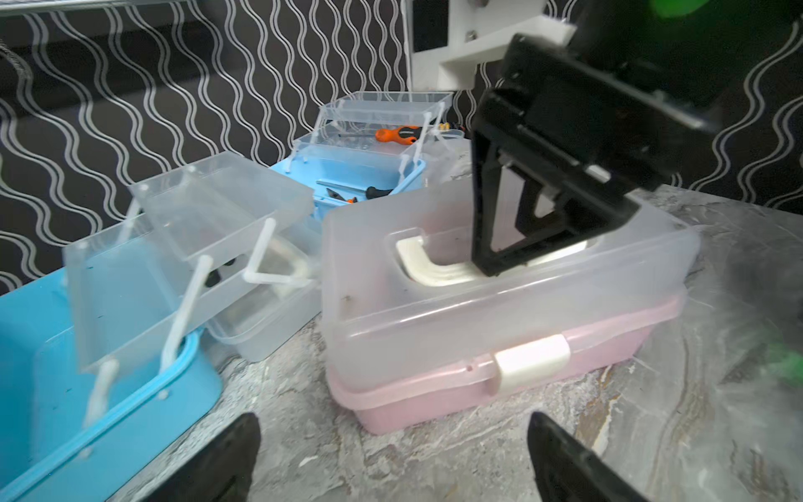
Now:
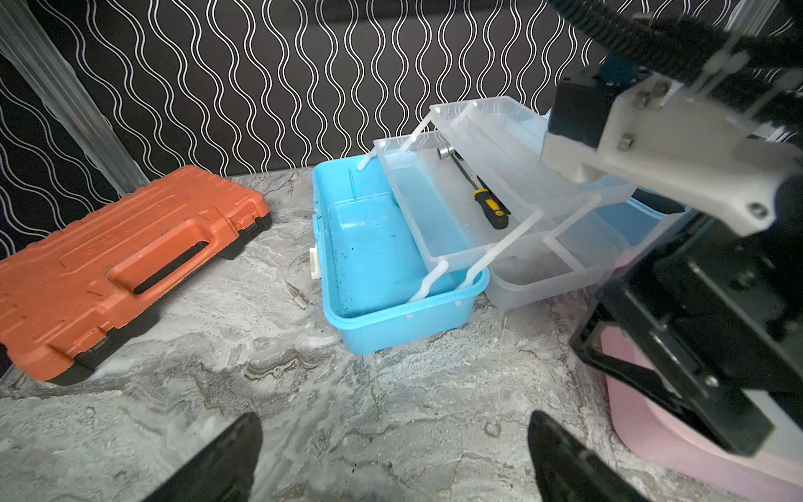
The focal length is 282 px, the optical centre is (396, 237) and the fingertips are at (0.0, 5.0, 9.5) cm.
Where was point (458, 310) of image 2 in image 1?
[179, 399]
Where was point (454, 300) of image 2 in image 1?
[151, 396]
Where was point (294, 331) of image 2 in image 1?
out of view
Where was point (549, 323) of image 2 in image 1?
[310, 347]
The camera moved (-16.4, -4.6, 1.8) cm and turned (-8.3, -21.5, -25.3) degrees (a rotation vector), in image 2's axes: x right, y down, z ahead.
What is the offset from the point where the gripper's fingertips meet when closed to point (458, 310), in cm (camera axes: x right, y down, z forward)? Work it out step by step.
In image 1: (179, 399)
Lens distortion: small
With the camera's turn undone = (179, 399) rotated by (8.3, 21.5, 25.3) degrees = (291, 263)
Parallax in x = 291 − 458 = -167 px
Pixels from centre = 291 − 396 = -105 px
Depth = (focal length × move right − pixels from centre × move ahead) / parallax = (282 × (-16.4) − (-105) × 1.8) / (-167) = (-4624.8 − (-189)) / (-167) = -4435.8 / (-167) = 26.6 cm
Right of the camera ≈ 5.9 cm
Down from the camera ≈ 6.4 cm
From the fingertips = (right, down, depth) − fingertips = (5.9, 6.4, 26.6) − (0.0, 5.0, 9.5) = (5.9, 1.4, 17.1) cm
Between the fingers? no
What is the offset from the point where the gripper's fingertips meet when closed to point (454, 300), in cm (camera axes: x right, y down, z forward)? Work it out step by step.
In image 1: (151, 396)
Lens distortion: small
With the camera's turn undone = (151, 396) rotated by (8.3, 21.5, 25.3) degrees = (276, 251)
Parallax in x = 276 − 454 = -178 px
Pixels from centre = 276 − 396 = -120 px
Depth = (focal length × move right − pixels from centre × move ahead) / parallax = (282 × (-16.4) − (-120) × 1.8) / (-178) = (-4624.8 − (-216)) / (-178) = -4408.8 / (-178) = 24.8 cm
Right of the camera ≈ 5.2 cm
Down from the camera ≈ 5.2 cm
From the fingertips = (right, down, depth) − fingertips = (5.2, 5.2, 24.8) − (0.0, 5.0, 9.5) = (5.2, 0.2, 15.3) cm
Between the fingers? no
